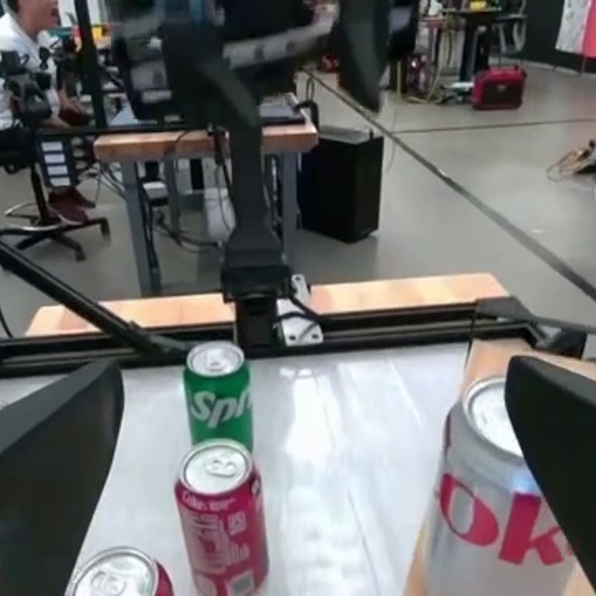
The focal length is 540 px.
- Would moving the edge can at pixel [216, 363] a bit to the right, as the camera sees it, bring it sideways closer to the red Coca-Cola can at pixel [121, 571]?
= no
- Which of the red Coca-Cola can at pixel [121, 571] or the edge can at pixel [216, 363] leaves more empty space between itself and the top of the image?
= the red Coca-Cola can
- If the items were numbered upward starting from the bottom of the picture, which of the red Coca-Cola can at pixel [121, 571] or the edge can at pixel [216, 363] gets the larger number?
= the edge can
- Would a depth camera at this viewpoint give the red Coca-Cola can at pixel [121, 571] a lesser depth reading than the edge can at pixel [216, 363]?
= yes
- If I rotate the picture 90 degrees clockwise, is the gripper below or above the red Coca-Cola can at pixel [121, 571]?
= below
- If the edge can at pixel [216, 363] were pushed farther away from the gripper in the camera view, which side of the gripper would it end up on, right or left?
= left
